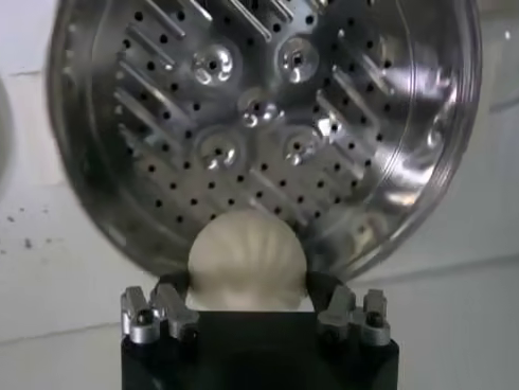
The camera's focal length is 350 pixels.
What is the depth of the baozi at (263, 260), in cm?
23.7
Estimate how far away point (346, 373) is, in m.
0.13
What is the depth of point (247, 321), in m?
0.16
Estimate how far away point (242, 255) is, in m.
0.23
